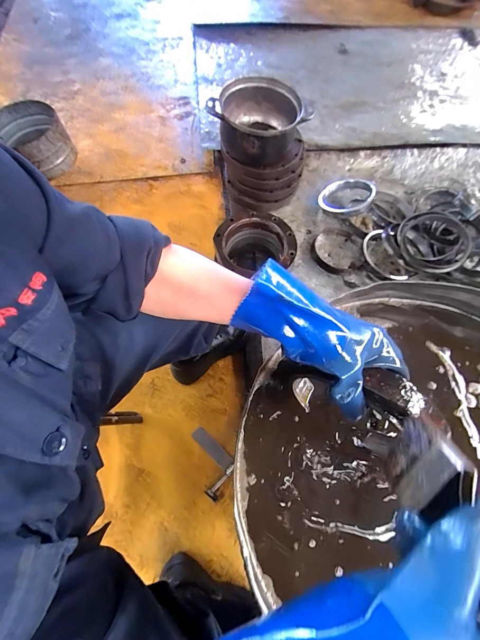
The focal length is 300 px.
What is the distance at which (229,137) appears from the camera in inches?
33.62

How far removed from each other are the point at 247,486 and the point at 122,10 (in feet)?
7.750

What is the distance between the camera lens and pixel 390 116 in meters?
1.214

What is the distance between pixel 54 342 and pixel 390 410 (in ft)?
1.139

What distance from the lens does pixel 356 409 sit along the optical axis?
34.1 centimetres

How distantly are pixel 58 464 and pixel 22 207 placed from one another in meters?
0.216

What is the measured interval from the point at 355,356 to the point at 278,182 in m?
0.791

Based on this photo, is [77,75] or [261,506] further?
[77,75]

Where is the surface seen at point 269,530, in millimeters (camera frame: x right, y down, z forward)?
(40, 287, 414)

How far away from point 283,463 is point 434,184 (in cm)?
112.3

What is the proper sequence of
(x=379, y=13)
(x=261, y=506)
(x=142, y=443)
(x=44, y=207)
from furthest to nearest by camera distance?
(x=379, y=13)
(x=142, y=443)
(x=261, y=506)
(x=44, y=207)

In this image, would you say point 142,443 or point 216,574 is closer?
point 216,574

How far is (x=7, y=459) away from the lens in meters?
0.240

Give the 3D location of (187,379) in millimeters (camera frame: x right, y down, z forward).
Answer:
(-142, 161, 822)

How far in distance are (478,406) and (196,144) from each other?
1.221 m

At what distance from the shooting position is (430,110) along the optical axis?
1.265 meters

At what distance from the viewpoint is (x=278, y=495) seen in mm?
432

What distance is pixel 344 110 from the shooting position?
50.01 inches

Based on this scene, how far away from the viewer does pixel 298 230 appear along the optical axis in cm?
99.9

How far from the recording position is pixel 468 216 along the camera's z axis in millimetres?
869

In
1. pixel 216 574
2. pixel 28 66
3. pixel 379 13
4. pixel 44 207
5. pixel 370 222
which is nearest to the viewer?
pixel 44 207

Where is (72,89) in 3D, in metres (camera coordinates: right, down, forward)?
(-0.751, -1.032, 1.360)

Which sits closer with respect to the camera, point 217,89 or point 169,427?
point 169,427
